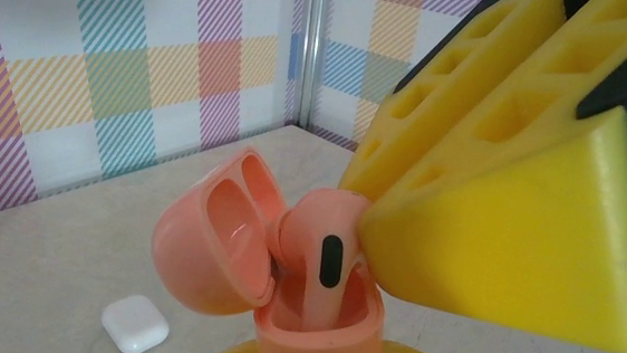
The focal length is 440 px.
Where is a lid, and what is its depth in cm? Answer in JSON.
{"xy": [210, 251], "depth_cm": 5.8}
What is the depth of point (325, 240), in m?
0.068
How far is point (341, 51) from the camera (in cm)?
83.7
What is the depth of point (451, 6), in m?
0.685
